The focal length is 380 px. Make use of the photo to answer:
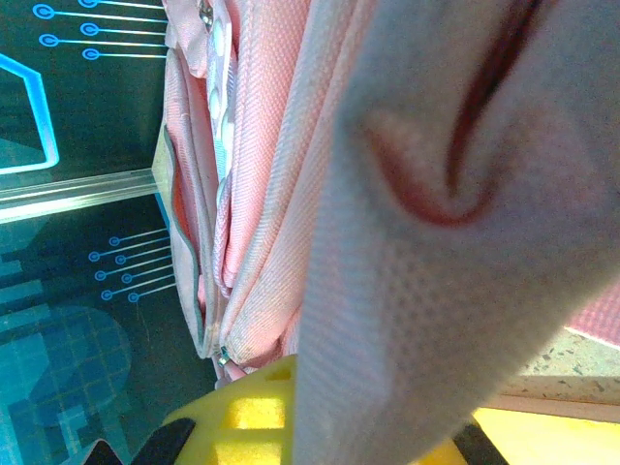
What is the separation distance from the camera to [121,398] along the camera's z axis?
62.3 cm

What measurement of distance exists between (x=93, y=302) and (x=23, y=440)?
0.214 metres

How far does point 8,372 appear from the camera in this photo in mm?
570

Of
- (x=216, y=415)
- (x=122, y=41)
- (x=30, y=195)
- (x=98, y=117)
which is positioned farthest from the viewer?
(x=30, y=195)

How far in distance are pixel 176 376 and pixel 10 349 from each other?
0.835ft

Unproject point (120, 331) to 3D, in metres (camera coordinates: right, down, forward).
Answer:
(-0.331, 0.165, 0.653)

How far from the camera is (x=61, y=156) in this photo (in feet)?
1.952

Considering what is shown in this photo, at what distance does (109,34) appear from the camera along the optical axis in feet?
1.373

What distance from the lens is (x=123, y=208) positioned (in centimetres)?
71.9

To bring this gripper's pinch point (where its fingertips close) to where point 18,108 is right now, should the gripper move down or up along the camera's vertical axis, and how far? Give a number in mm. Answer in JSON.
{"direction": "up", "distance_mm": 195}

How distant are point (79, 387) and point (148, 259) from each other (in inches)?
9.36

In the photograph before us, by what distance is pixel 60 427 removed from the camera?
22.69 inches

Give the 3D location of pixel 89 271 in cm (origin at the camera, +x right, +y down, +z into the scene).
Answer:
(-38.9, 6.2, 66.0)

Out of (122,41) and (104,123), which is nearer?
(122,41)

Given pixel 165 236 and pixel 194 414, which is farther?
pixel 165 236

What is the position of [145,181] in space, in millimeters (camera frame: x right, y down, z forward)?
(-317, -105, 723)

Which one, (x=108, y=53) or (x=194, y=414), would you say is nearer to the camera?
(x=194, y=414)

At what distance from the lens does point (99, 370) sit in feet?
2.040

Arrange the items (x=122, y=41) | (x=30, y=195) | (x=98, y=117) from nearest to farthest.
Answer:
(x=122, y=41), (x=98, y=117), (x=30, y=195)

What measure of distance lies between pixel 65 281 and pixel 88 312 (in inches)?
2.59

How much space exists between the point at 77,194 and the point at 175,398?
1.315 ft

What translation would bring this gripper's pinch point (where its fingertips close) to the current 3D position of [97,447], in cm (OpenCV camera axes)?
(-9.4, 5.7, 7.0)

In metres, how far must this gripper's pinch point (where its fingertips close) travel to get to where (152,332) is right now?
0.663

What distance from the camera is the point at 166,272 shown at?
0.719 m

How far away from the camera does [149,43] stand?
449 mm

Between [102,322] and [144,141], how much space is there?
317 mm

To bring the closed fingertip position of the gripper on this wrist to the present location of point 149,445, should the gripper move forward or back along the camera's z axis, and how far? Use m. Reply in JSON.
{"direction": "back", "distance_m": 0.037}
